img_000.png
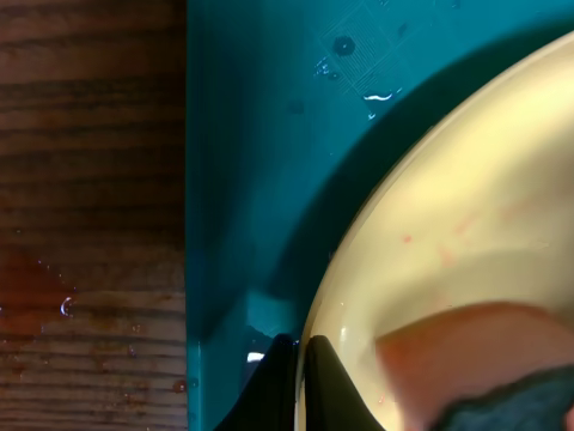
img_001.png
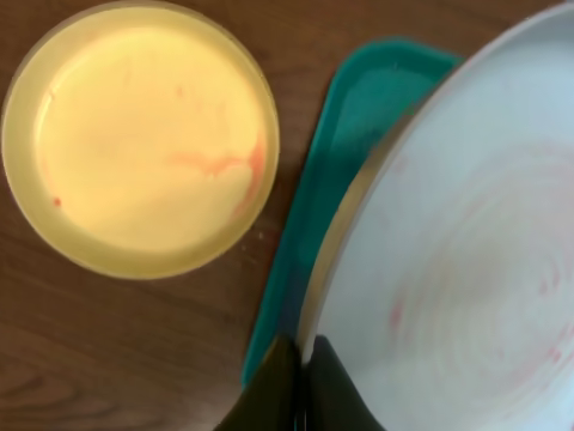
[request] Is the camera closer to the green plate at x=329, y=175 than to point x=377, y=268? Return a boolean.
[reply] False
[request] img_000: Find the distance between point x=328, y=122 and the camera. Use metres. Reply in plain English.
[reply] Roughly 0.094 meters.
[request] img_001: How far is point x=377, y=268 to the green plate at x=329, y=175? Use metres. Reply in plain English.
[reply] I get 0.195 meters.
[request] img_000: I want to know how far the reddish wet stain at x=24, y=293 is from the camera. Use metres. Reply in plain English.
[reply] The reddish wet stain at x=24, y=293 sits about 0.103 meters away.
